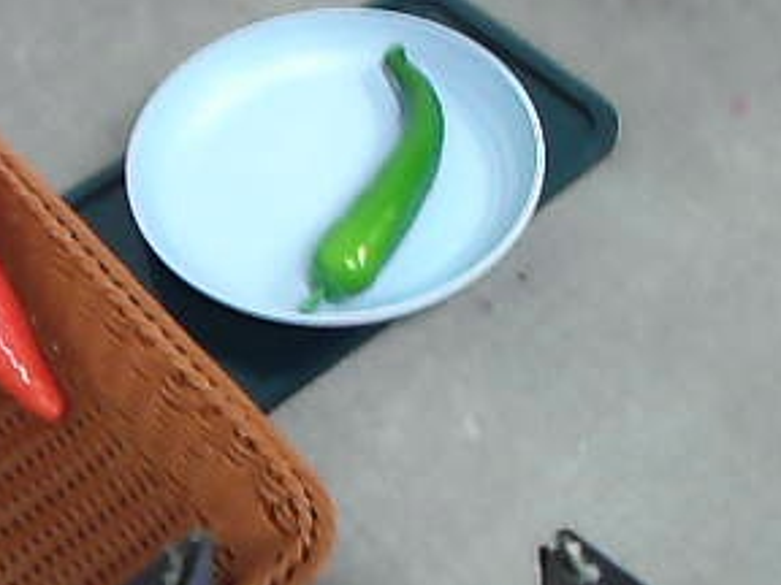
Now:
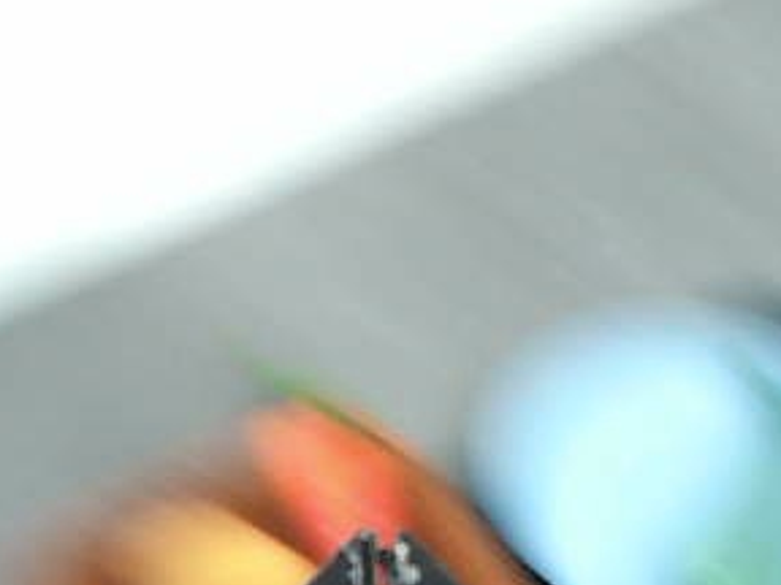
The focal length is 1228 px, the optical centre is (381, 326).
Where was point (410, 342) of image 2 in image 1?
[33, 49]
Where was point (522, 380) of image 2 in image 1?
[158, 79]
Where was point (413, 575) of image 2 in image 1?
on the gripper
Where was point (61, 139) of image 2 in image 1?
out of view
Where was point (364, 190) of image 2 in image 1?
out of view
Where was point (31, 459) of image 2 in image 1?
out of view
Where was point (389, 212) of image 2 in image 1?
out of view
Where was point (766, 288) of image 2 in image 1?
out of view
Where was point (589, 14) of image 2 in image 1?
out of view
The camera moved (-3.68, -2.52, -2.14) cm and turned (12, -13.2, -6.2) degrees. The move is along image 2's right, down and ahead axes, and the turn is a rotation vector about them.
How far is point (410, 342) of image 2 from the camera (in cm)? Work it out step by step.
Same point in image 1: (33, 49)
Lens distortion: small
Without the rotation = (33, 49) rotated by (-12, 13.2, 6.2) degrees = (346, 297)
Shift in x = 346 - 410 = -64 px
Pixels from centre = 346 - 381 = -35 px
Depth = (focal length * move right - pixels from centre * move ahead) / shift = (1228 * (-3.68) - (-35) * (-2.14)) / (-64) = (-4519.04 - 74.9) / (-64) = -4593.94 / (-64) = 71.8 cm
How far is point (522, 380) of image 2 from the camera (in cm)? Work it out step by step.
Same point in image 1: (158, 79)
Lens distortion: small
Without the rotation = (158, 79) rotated by (-12, 13.2, 6.2) degrees = (459, 335)
Shift in x = 459 - 522 = -63 px
Pixels from centre = 459 - 381 = 78 px
Depth = (focal length * move right - pixels from centre * move ahead) / shift = (1228 * (-3.68) - 78 * (-2.14)) / (-63) = (-4519.04 - (-166.92)) / (-63) = -4352.12 / (-63) = 69.1 cm
